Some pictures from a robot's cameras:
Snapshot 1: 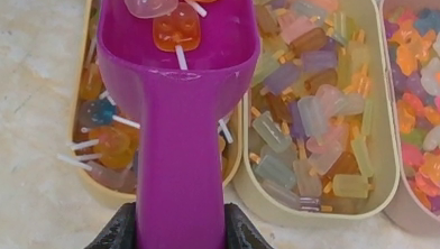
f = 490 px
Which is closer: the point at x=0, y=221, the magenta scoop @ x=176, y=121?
The magenta scoop @ x=176, y=121
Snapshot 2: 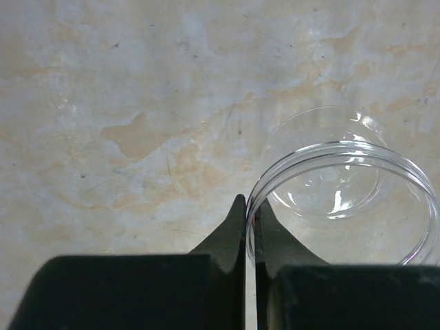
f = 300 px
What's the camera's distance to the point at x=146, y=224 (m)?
0.233 meters
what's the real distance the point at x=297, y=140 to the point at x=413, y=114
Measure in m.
0.094 meters
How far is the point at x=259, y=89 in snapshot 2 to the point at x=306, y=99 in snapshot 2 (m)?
0.034 meters
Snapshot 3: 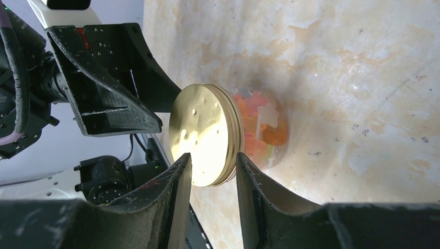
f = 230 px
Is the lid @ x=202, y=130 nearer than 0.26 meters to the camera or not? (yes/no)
Yes
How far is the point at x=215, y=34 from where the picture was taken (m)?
0.274 meters
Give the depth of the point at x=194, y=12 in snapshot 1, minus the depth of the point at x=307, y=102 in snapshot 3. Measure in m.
0.031 meters
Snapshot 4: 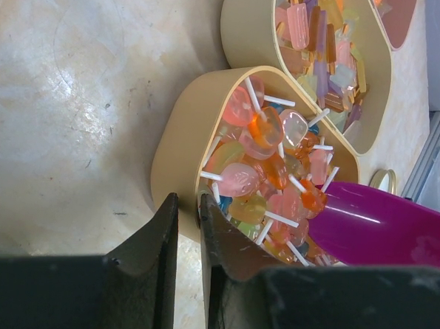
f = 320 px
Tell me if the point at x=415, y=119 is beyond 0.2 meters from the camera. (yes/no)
Yes
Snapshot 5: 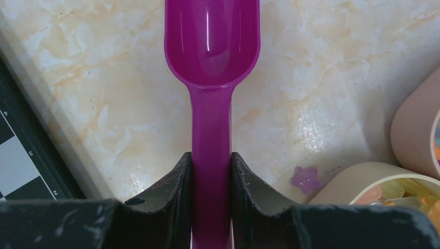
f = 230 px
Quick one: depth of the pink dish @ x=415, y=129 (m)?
0.139 meters
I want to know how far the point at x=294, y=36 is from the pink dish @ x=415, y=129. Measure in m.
0.101 meters
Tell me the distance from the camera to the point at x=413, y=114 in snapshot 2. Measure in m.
0.210 meters
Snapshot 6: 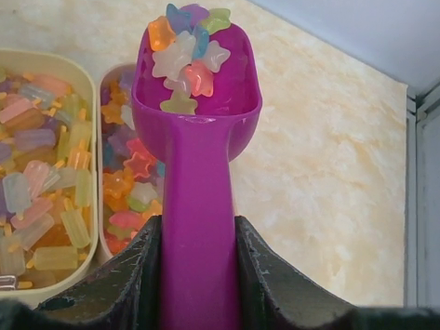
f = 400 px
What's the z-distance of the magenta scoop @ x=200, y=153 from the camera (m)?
0.145 meters
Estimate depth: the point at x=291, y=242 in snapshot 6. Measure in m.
0.357 meters
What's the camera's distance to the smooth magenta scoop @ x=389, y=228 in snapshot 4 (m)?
0.226 meters
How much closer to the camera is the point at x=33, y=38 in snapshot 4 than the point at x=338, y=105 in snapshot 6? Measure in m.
0.362 meters
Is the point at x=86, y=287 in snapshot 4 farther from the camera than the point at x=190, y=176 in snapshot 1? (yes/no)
No
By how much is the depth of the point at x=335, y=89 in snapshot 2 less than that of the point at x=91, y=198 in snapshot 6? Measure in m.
0.078 meters
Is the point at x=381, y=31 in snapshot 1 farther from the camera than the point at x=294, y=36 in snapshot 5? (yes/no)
Yes
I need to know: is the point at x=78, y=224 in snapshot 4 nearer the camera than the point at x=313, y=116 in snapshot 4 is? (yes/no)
Yes
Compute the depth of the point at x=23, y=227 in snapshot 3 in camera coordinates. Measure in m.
0.031 meters
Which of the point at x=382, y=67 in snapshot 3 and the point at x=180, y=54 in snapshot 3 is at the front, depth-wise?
The point at x=382, y=67 in snapshot 3
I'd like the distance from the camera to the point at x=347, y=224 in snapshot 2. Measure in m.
0.266 meters
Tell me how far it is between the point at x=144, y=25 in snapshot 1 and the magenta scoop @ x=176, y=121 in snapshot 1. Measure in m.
0.073 meters
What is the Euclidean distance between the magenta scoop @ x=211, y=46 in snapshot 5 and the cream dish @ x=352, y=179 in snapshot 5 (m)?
0.126 meters
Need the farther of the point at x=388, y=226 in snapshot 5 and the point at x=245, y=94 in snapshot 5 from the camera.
The point at x=245, y=94 in snapshot 5
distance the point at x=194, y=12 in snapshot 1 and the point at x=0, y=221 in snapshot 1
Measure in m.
0.181 meters
